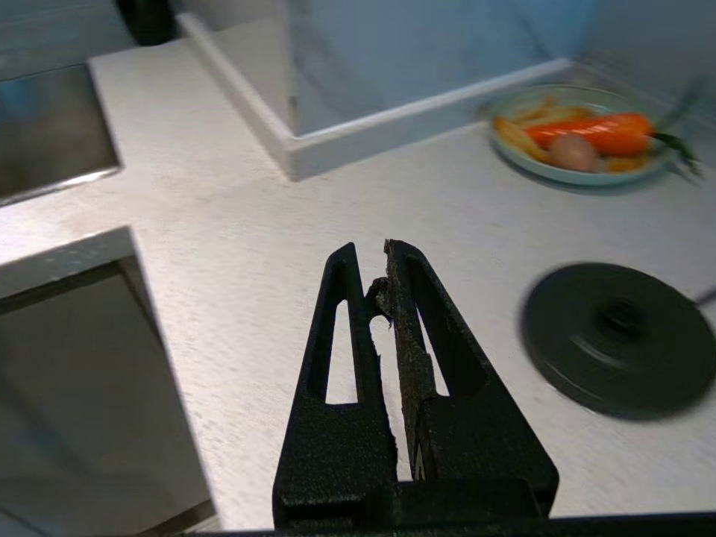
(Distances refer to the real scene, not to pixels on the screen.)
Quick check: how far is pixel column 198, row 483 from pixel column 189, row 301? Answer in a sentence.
A straight line from pixel column 198, row 483 to pixel column 189, row 301 would be 68.0 cm long.
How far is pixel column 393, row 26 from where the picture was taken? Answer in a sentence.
Seen from the camera, pixel column 393, row 26 lies at a depth of 48.4 cm.
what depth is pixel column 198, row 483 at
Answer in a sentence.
The depth of pixel column 198, row 483 is 93.8 cm.
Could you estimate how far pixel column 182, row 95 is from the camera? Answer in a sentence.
Pixel column 182, row 95 is at a depth of 68.0 cm.
